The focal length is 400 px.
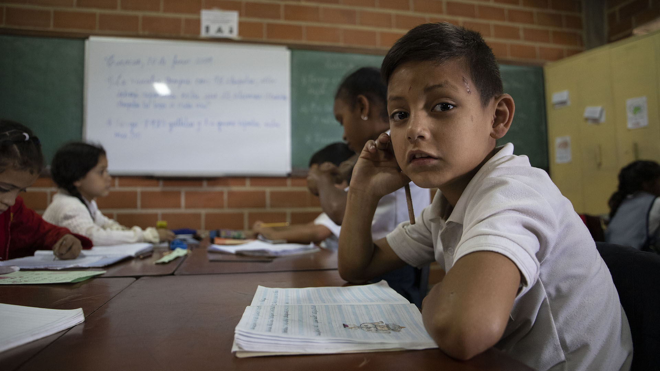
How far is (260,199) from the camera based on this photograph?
2.65 m

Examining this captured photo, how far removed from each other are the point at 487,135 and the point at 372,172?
327 mm

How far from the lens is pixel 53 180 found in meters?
2.10

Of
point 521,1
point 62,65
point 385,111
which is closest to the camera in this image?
point 385,111

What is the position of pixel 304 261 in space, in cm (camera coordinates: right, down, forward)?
(-8, 23, 122)

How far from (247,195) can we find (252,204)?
2.7 inches

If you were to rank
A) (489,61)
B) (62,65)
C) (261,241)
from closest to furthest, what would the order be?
(489,61) → (261,241) → (62,65)

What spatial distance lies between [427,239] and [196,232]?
167cm

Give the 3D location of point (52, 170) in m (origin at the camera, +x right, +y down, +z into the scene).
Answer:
(-1.45, -0.08, 2.06)

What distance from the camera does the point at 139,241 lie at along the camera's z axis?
1.81m

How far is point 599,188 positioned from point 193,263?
280cm

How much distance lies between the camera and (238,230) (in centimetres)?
252

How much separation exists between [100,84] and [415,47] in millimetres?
2427

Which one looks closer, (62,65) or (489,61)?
(489,61)

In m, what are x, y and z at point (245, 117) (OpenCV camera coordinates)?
(-0.56, -0.46, 2.65)

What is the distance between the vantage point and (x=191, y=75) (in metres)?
2.61

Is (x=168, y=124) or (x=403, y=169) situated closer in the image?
(x=403, y=169)

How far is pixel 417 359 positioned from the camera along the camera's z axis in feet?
1.44

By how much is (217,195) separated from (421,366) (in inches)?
92.3

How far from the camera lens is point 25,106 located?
7.95 ft

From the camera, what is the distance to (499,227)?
1.69 feet

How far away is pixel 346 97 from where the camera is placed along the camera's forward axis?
4.99ft

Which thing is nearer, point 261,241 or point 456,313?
point 456,313
